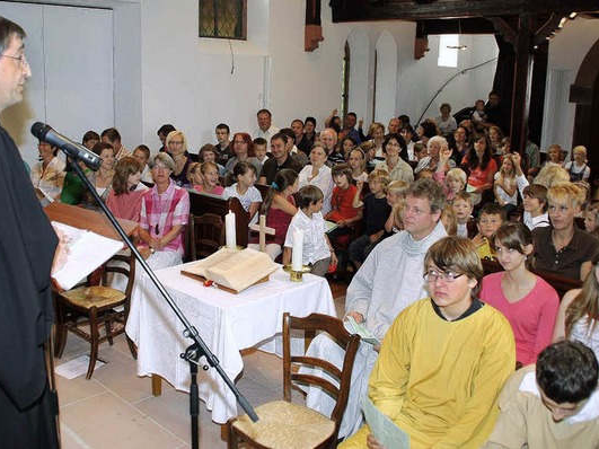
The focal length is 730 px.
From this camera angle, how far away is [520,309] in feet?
11.8

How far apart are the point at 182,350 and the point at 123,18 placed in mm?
6798

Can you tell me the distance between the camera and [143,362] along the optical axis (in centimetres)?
433

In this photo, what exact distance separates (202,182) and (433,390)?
463 cm

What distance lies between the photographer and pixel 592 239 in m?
4.57

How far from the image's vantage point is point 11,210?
163 cm

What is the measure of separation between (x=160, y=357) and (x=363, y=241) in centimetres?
283

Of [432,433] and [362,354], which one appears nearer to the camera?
[432,433]

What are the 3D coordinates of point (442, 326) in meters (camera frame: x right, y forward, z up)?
(0.55, 2.81, -0.39)

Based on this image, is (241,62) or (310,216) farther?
(241,62)

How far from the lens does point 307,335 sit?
176 inches

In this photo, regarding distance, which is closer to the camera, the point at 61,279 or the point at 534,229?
the point at 61,279

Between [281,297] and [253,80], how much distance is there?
7.81 m

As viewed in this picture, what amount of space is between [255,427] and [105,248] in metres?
1.38

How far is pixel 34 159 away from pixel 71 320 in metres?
4.44

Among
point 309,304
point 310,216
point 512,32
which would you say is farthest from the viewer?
point 512,32

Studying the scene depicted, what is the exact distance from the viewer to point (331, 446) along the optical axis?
3.16m

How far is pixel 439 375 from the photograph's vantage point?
2.81 m

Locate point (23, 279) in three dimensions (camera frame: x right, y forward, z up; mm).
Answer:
(-625, 1629, -124)

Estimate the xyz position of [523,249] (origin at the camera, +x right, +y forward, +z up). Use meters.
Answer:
(1.10, 3.60, -0.12)

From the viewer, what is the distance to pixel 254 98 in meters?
11.4

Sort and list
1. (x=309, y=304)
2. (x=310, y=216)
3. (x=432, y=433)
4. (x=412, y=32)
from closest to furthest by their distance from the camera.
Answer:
(x=432, y=433) → (x=309, y=304) → (x=310, y=216) → (x=412, y=32)

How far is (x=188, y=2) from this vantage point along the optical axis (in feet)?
33.0
